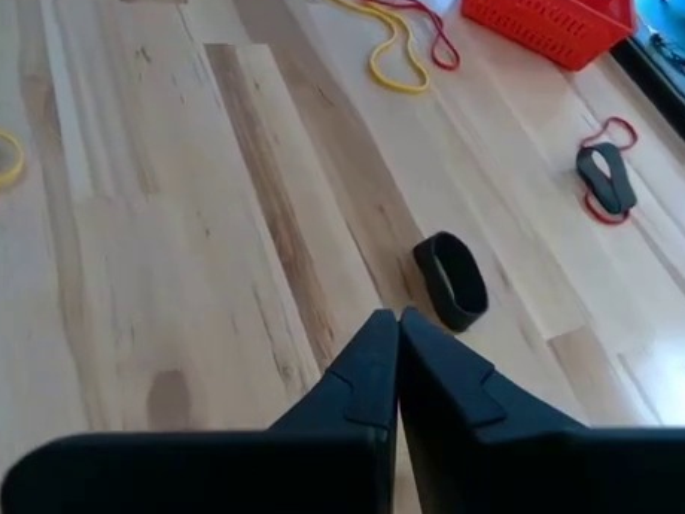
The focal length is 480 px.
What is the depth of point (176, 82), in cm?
28.7
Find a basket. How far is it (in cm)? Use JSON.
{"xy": [563, 15], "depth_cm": 40.0}
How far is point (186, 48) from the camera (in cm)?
30.5
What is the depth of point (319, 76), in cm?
33.0
